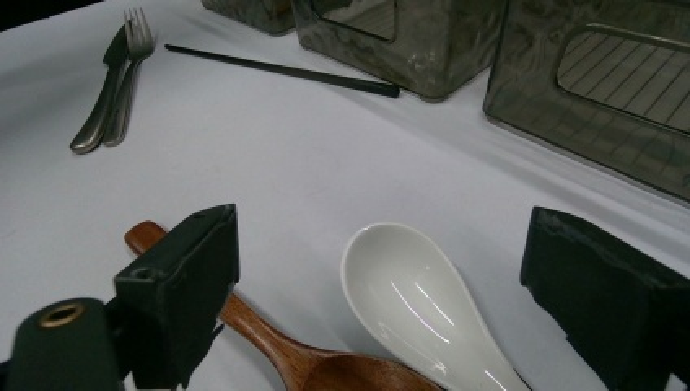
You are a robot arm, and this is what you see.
Let me know the depth of the spot at pixel [240, 144]. No need to be exact. Answer: About 22 centimeters.
Need depth of the white spoon at [414, 307] from the camera. No need to be exact. Answer: About 13 centimeters.
What distance is the spot at pixel [207, 35] from the camera at? No need to be exact. Answer: About 35 centimeters.
